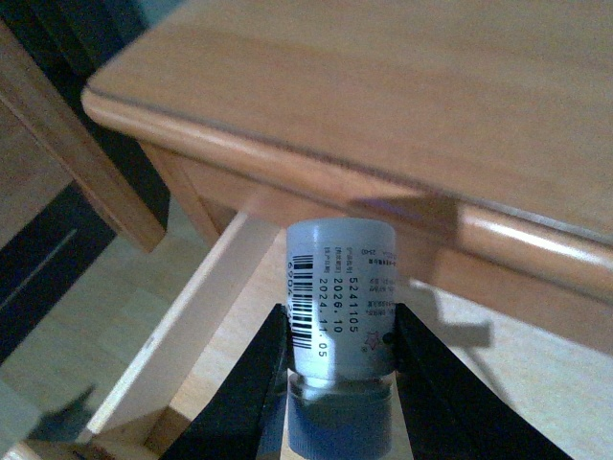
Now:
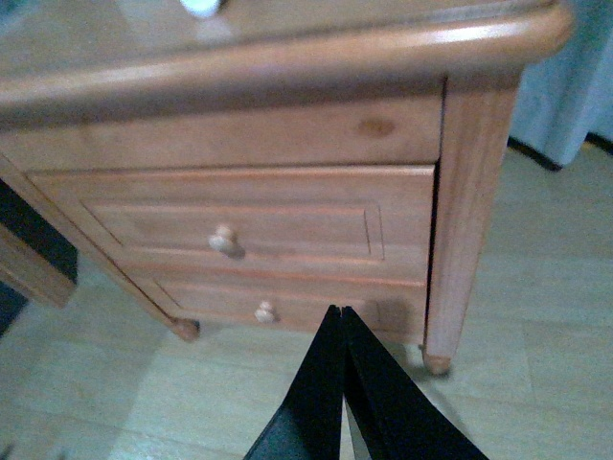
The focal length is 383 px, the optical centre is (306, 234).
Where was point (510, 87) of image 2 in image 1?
out of view
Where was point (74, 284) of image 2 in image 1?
[162, 228]
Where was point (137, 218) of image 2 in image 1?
hidden
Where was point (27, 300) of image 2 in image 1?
[115, 234]
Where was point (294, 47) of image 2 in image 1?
out of view
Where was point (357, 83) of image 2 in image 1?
out of view
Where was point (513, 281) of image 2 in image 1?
out of view
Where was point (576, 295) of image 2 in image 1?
out of view
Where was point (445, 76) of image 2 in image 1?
out of view
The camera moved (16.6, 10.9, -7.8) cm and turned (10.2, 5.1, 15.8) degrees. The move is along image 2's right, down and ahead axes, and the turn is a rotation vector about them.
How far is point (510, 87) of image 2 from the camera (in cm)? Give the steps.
Same point in image 1: out of view, so can't triangulate
Estimated depth ≈ 19.6 cm
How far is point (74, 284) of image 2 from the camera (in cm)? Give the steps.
Same point in image 1: (162, 228)
Lens distortion: small
With the camera's turn undone = (162, 228) rotated by (-10.2, -5.1, -15.8) degrees = (132, 344)
Parallax in y = 344 - 284 = 60 px
Pixels from centre = 344 - 234 = 110 px
Depth = (focal length × move down - pixels from centre × move ahead) / parallax = (383 × 10.9 - 110 × (-7.8)) / 60 = (4174.7 - (-858)) / 60 = 5032.7 / 60 = 83.9 cm
